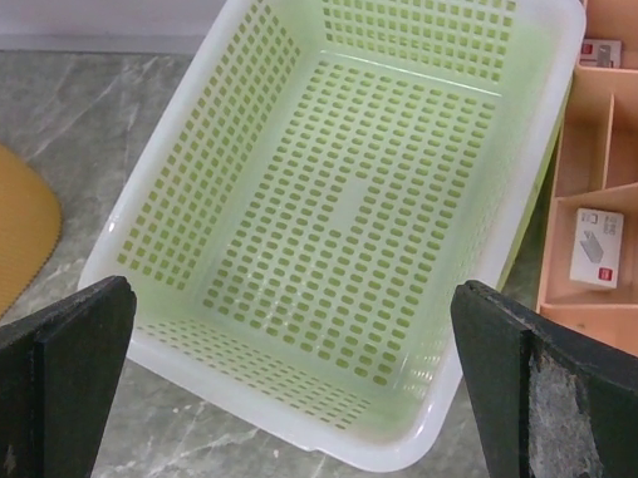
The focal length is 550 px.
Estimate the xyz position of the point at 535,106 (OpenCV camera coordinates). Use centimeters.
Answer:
(14.4, -8.9, 36.1)

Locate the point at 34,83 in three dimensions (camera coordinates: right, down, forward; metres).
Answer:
(-0.321, -0.176, 0.602)

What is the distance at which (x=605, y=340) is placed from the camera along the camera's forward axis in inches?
15.20

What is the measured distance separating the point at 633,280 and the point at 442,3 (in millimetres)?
247

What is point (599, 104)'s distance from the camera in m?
0.399

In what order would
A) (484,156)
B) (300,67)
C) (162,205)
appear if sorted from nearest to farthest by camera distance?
(162,205) < (484,156) < (300,67)

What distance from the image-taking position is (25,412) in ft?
0.310

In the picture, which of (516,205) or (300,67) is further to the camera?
(300,67)

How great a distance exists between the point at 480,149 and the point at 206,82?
231mm

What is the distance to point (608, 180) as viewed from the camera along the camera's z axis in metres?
0.413

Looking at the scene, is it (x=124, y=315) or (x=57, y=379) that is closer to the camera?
(x=57, y=379)

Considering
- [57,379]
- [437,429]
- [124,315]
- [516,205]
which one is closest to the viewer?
[57,379]

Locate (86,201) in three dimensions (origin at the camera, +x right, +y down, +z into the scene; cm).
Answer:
(-23.3, -3.8, 53.9)

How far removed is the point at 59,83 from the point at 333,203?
0.355 m

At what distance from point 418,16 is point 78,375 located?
0.411 meters

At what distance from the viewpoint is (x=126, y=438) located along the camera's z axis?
459mm

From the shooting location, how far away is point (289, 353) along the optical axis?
44.2 centimetres

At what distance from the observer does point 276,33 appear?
473 mm

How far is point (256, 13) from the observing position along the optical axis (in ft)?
1.469

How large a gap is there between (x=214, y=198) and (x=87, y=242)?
0.502 feet

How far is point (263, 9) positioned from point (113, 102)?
0.699ft

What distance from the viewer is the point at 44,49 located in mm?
615

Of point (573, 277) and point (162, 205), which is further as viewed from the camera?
point (162, 205)
